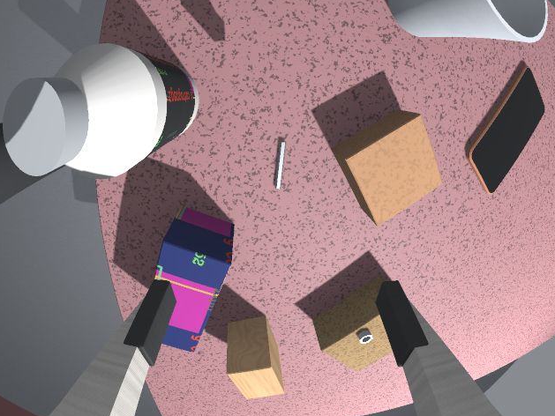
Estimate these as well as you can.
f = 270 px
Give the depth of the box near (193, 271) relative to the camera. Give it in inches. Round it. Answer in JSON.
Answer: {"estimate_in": 7}
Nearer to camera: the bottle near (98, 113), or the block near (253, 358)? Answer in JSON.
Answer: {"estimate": "bottle"}
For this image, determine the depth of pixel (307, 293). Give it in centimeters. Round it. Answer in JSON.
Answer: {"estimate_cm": 26}
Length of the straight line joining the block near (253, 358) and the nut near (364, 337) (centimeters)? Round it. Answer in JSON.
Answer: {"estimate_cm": 11}
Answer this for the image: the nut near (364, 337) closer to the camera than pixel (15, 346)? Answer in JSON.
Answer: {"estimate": true}
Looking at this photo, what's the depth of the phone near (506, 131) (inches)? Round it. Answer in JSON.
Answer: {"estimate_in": 8}
